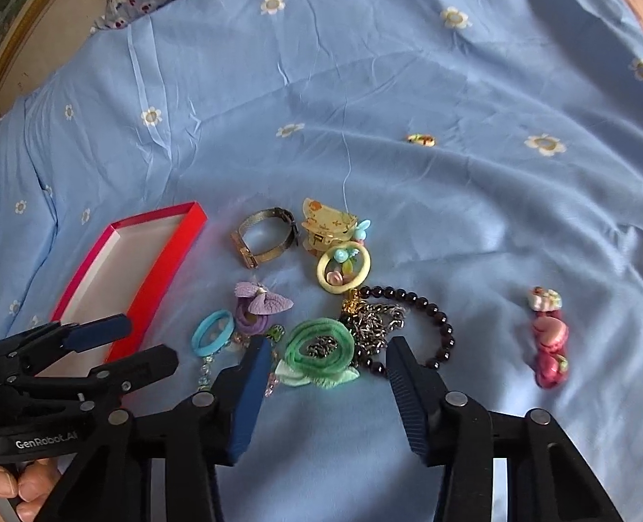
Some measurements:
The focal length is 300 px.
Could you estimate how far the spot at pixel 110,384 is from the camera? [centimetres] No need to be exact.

11 cm.

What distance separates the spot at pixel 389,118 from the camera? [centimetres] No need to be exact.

34 cm.

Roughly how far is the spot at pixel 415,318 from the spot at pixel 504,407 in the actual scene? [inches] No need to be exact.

3 in.

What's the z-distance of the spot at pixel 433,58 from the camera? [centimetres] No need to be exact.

35 cm.

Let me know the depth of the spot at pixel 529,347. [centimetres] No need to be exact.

12 cm.

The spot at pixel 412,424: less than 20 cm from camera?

Yes.

